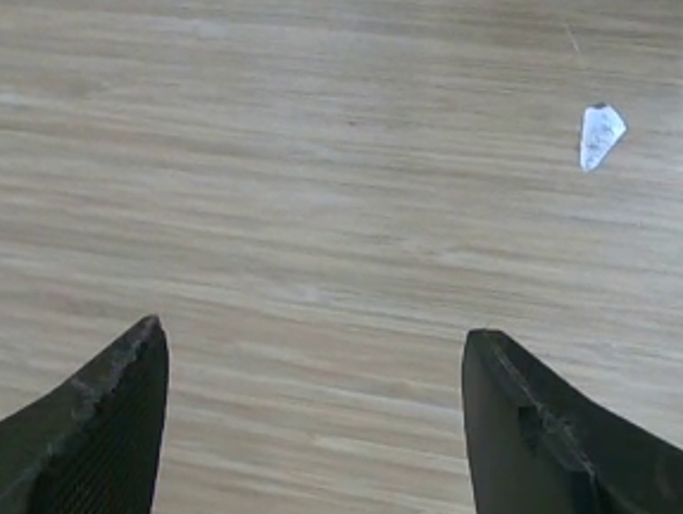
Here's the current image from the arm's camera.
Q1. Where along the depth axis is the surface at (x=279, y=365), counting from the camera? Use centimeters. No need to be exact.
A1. approx. 26 cm

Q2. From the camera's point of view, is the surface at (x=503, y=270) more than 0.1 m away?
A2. yes

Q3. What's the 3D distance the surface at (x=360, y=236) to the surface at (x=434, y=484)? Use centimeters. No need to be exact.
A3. approx. 8 cm

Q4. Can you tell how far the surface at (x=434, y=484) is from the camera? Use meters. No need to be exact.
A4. approx. 0.27 m

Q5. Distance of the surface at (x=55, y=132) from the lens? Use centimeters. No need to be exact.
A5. approx. 24 cm

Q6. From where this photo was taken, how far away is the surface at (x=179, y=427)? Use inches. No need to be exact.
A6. approx. 11 in

